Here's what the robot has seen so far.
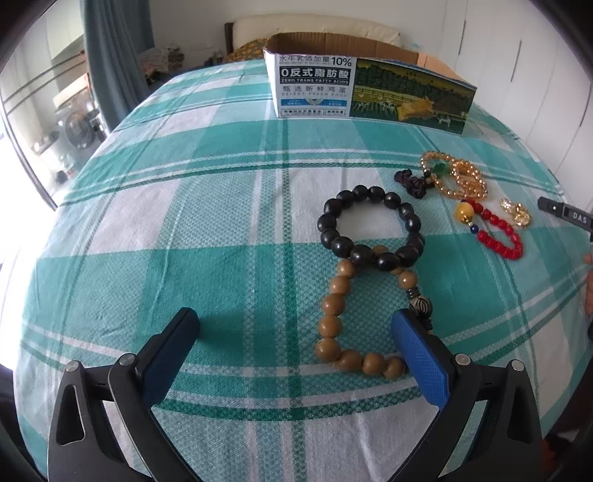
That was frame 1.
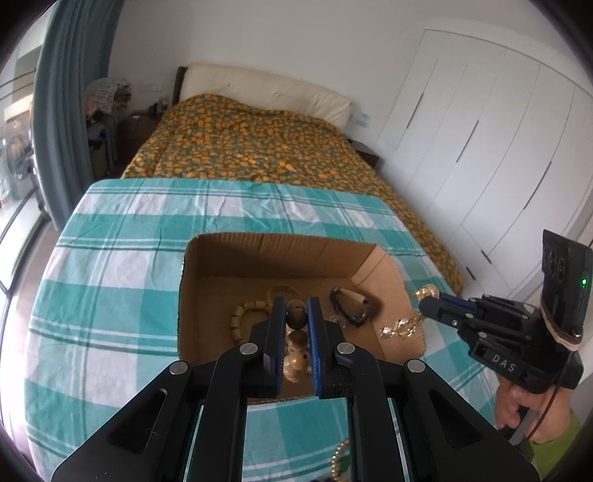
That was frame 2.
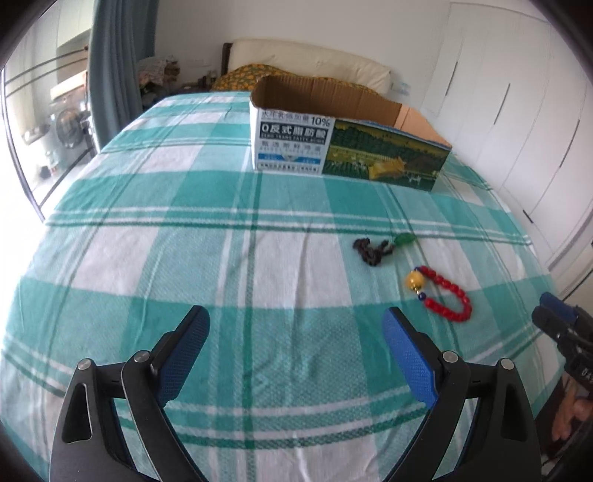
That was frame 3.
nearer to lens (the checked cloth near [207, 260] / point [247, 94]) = checked cloth near [207, 260]
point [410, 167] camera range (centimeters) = 27.1
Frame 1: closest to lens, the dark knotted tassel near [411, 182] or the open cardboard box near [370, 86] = dark knotted tassel
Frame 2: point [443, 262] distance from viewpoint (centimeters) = 110.6
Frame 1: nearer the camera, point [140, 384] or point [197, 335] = point [140, 384]
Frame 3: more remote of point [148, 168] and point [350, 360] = point [148, 168]
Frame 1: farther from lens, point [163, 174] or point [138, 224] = point [163, 174]
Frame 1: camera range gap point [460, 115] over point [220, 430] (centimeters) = 13.8
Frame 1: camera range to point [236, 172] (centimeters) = 17.6
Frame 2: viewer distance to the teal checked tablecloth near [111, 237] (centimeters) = 31.1
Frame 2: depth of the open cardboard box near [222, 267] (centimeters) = 31.6
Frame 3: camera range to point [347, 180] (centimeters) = 28.4
